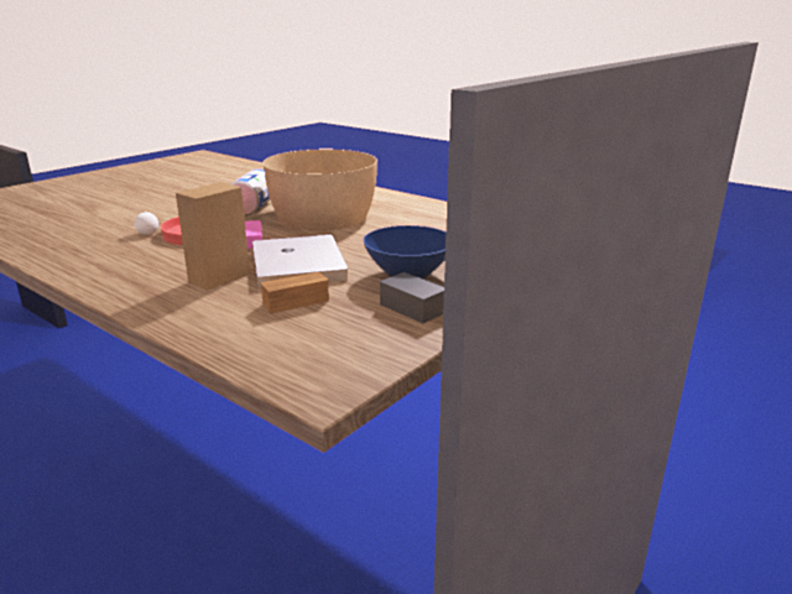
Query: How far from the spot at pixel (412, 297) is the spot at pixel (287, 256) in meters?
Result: 0.28 m
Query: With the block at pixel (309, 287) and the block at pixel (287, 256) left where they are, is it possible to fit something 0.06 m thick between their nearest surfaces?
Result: no
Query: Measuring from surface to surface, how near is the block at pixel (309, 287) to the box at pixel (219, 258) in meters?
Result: 0.11 m
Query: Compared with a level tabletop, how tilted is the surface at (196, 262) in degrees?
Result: 90°
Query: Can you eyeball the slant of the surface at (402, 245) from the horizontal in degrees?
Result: 53°
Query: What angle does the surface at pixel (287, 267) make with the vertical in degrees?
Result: 89°
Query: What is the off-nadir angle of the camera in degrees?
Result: 66°
